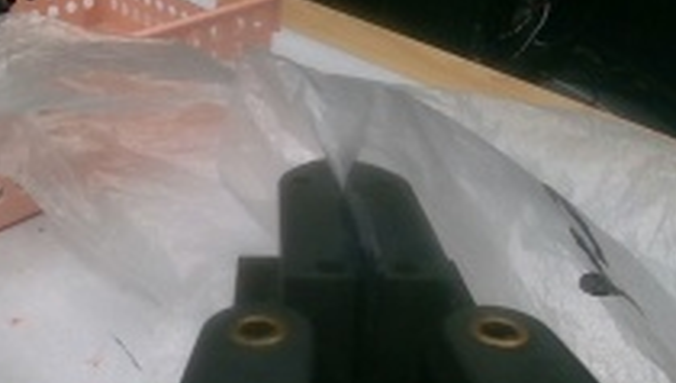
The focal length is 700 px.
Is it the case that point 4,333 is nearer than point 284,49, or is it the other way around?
point 4,333

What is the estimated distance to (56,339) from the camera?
0.274 m

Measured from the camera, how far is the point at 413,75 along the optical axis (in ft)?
1.740

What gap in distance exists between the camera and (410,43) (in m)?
0.589

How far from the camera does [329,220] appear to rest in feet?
0.305

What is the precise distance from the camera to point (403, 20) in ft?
5.037

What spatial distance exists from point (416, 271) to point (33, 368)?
0.230 m

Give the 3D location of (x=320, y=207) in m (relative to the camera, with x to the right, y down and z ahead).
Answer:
(-0.003, 0.002, 0.096)

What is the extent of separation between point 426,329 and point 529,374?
0.015 m

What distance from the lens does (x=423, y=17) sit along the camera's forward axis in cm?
158.5

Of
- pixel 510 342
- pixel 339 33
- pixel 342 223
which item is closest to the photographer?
pixel 510 342

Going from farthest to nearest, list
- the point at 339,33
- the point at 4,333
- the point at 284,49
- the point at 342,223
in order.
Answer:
the point at 339,33
the point at 284,49
the point at 4,333
the point at 342,223

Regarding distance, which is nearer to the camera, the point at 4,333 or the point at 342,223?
the point at 342,223

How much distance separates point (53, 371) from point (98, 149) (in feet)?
0.466

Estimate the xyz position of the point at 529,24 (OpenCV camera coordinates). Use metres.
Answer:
(0.508, -0.448, 1.923)

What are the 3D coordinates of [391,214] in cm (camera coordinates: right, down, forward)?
(0.7, 0.3, 9.3)

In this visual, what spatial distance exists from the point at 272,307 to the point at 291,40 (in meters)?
0.489

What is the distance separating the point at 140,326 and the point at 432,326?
0.229 m

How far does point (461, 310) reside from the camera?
0.248ft

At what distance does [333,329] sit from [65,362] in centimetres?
22.0

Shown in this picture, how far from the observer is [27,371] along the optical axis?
260 mm

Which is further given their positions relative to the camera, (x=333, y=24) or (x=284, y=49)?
(x=333, y=24)

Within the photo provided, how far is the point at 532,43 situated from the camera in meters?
1.947
